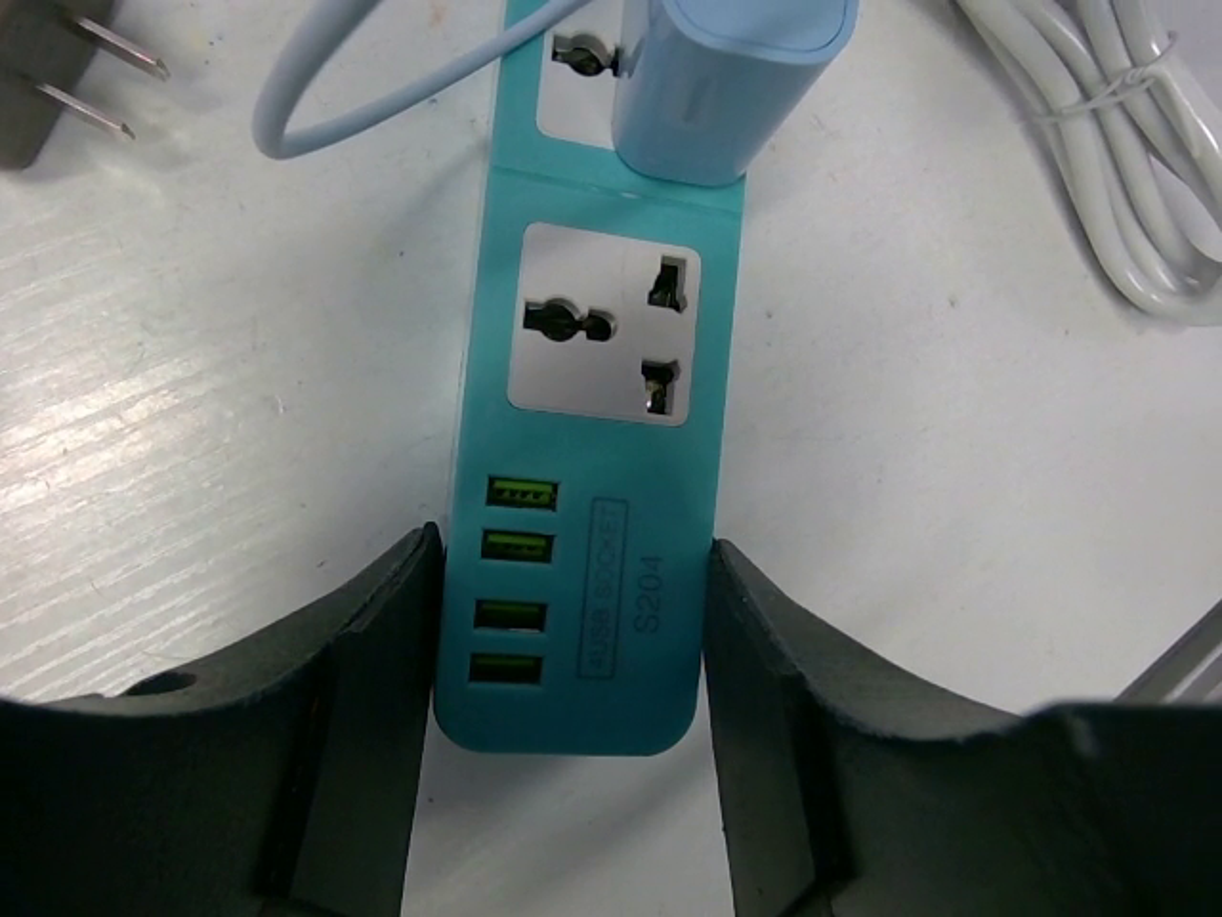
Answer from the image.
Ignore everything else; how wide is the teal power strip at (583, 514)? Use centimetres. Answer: about 4.8 cm
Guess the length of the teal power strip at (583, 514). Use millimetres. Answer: about 109 mm
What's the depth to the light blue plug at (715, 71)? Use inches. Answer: about 4.2 in
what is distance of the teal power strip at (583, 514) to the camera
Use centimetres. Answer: about 13.4 cm
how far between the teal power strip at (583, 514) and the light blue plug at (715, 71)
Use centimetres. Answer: about 7.4 cm
